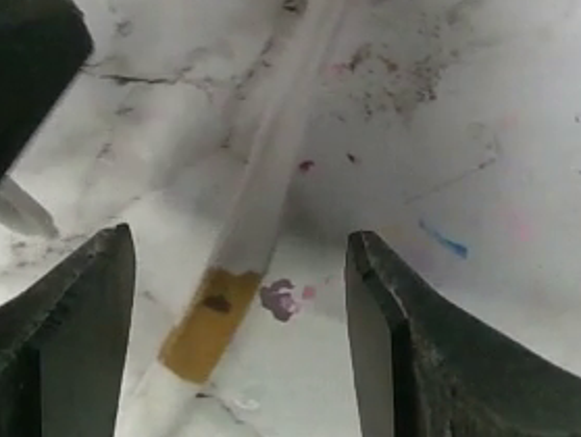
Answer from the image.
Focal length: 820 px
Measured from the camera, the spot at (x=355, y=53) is 13.7 centimeters away.
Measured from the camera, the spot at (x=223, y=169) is 15.5 centimeters away.
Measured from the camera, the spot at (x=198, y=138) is 15.4 centimeters away.
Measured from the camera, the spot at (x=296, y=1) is 13.6 centimeters away.
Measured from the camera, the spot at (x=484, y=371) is 8.5 centimeters away.
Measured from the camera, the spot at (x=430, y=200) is 14.5 centimeters away.
